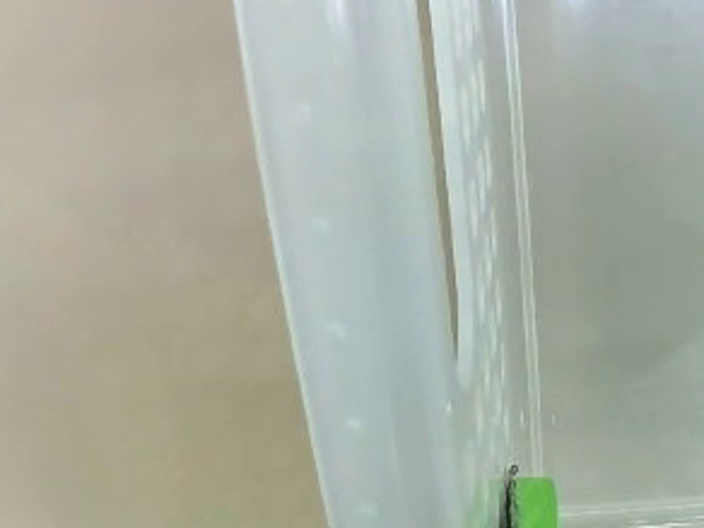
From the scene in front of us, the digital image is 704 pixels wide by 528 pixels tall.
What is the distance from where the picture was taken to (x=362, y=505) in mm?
87

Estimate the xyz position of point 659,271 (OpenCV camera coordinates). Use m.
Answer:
(0.063, 0.001, 0.171)

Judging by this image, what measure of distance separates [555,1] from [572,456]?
0.102 m

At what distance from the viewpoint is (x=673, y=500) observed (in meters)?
0.191

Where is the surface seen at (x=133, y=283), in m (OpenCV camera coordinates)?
(-0.049, 0.004, 0.191)

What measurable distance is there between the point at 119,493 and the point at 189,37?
11.8 cm

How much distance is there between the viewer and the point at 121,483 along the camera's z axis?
21.5 centimetres

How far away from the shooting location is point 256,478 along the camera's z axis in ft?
0.670

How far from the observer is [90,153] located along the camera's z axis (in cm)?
18.1

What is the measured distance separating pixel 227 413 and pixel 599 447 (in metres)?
0.085

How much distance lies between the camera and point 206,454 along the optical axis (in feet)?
0.670

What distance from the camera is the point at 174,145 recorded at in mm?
176

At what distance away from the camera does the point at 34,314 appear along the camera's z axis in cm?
20.1

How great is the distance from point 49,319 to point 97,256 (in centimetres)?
2.3

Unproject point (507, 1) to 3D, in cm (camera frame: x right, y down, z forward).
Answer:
(2.8, -4.9, 15.7)

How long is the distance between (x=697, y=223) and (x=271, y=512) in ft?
0.394

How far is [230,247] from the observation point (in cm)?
18.2
